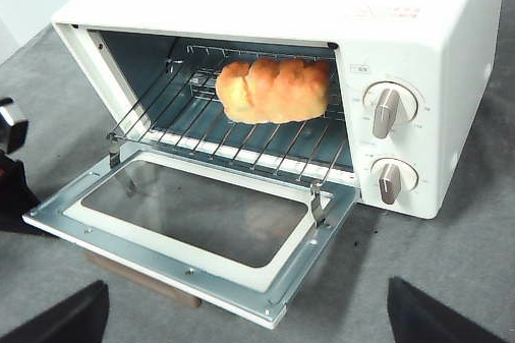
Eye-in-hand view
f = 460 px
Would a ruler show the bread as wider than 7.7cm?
No
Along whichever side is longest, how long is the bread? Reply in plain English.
The real-world length of the bread comes to approximately 10cm.
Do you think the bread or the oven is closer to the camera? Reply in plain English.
The bread and the oven differ in depth, and the closer of them is the bread.
